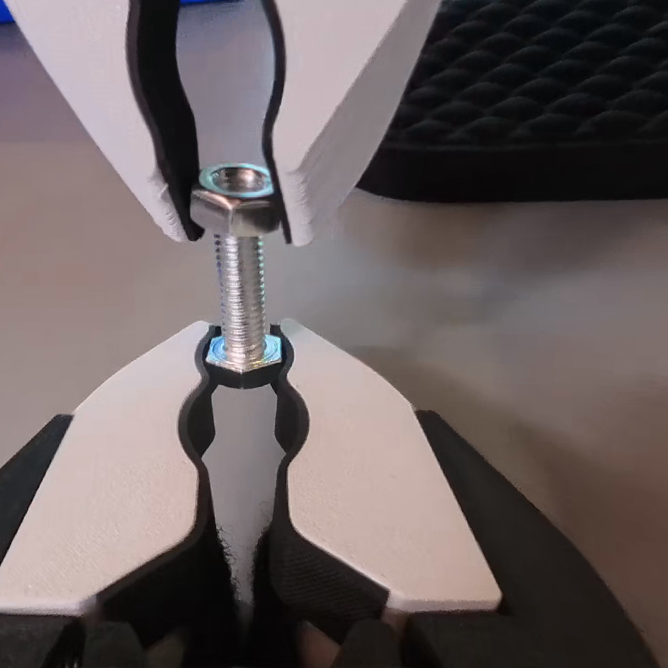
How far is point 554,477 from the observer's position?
16.2cm

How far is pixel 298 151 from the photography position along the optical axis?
80mm

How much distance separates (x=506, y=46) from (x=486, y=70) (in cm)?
1.8

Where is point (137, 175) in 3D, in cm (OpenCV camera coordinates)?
(-3.6, -2.9, 8.8)

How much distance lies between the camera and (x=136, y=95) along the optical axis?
7.8 cm

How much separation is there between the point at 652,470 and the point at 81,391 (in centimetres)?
18.5

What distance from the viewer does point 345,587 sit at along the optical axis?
6.6 centimetres

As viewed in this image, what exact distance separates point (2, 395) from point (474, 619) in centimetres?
17.9

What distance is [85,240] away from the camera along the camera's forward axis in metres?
0.214

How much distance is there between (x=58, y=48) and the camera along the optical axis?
0.075m

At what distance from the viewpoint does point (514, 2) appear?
263mm

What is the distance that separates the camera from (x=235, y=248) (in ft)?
0.317

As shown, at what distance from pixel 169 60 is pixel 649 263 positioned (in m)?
0.183

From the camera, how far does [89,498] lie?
71 millimetres

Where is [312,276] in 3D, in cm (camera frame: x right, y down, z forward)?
(-1.0, -2.2, 20.3)

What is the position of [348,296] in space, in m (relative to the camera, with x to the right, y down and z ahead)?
(0.004, -0.014, 0.198)
